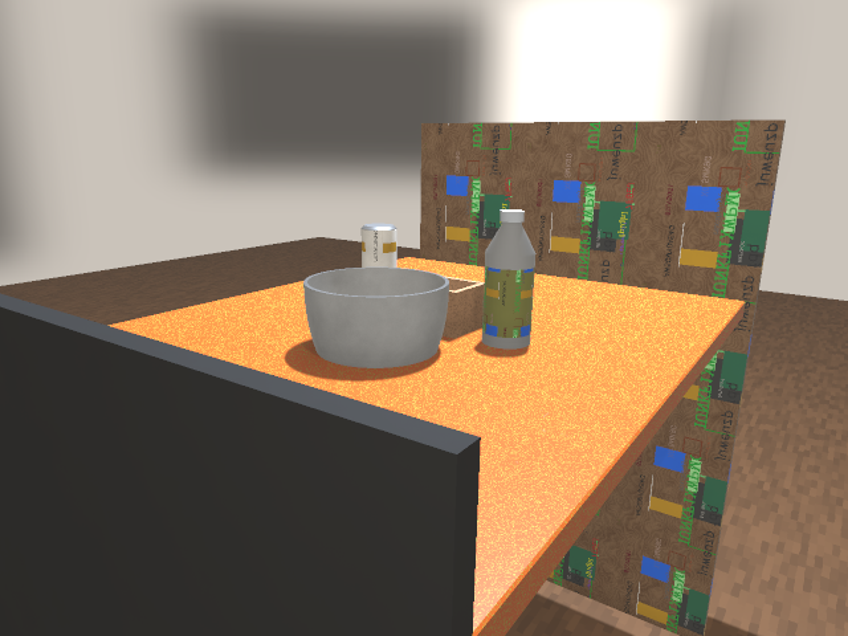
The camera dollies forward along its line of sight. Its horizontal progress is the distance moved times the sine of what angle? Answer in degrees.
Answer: 75
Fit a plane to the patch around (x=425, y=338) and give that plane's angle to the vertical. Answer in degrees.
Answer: 11
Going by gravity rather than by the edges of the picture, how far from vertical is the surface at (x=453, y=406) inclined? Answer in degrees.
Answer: 90
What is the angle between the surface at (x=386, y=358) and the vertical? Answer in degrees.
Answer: 15
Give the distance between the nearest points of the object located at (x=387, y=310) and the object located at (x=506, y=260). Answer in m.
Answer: 0.050
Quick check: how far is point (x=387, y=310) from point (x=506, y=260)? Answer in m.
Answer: 0.173
